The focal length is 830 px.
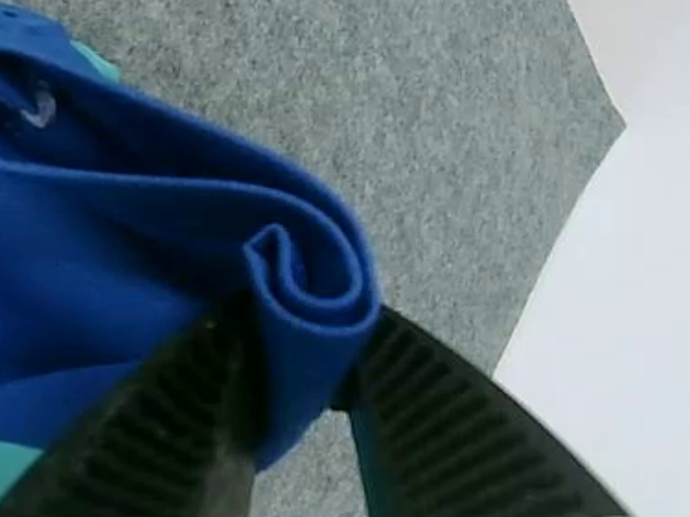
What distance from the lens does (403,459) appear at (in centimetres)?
10.1

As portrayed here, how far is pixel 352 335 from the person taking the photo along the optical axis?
0.118m

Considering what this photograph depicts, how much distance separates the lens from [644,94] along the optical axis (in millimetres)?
591

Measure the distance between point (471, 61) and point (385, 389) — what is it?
359 mm

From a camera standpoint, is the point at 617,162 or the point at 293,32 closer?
the point at 293,32

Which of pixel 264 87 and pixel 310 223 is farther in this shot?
pixel 264 87

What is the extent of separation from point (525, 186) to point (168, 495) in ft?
1.453

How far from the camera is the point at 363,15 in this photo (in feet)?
1.226

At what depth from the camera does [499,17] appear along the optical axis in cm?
45.2

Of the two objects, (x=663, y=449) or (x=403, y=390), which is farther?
(x=663, y=449)

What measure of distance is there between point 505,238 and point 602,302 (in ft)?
0.267

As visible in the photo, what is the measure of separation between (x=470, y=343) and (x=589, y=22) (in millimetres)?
306

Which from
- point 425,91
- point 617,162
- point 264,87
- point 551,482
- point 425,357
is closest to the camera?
point 551,482

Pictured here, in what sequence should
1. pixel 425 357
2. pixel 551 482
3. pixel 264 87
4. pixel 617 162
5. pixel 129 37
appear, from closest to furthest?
1. pixel 551 482
2. pixel 425 357
3. pixel 129 37
4. pixel 264 87
5. pixel 617 162

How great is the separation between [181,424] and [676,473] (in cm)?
42.0

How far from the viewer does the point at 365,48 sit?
377 mm

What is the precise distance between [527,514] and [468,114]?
1.246 ft

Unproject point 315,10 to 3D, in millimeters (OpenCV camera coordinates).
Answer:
(-13, -106, 351)

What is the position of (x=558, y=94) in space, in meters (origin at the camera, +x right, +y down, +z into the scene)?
(0.135, -0.103, 0.517)

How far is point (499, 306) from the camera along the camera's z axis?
0.519m

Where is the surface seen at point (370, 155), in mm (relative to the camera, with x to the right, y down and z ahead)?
(12, -49, 395)

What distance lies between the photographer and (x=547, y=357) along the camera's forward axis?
0.531 meters

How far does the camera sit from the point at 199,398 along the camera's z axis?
112 millimetres
